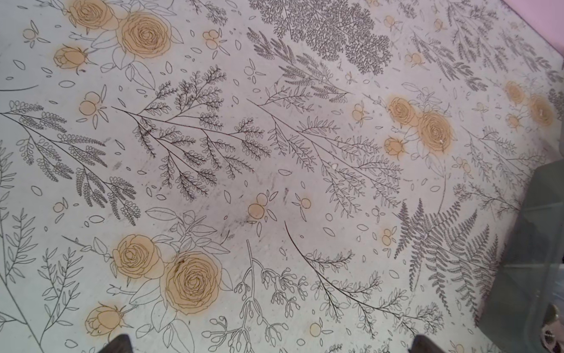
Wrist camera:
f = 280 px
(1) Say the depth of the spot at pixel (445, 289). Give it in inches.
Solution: 9.9in
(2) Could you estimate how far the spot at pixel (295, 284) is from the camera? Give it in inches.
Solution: 8.4in
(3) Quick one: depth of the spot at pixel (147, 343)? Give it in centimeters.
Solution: 17.4cm
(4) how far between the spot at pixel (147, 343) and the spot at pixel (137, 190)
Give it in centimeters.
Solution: 9.5cm
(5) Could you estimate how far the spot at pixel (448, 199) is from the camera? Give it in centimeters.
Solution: 27.8cm
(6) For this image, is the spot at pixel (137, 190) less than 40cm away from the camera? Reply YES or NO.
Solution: YES
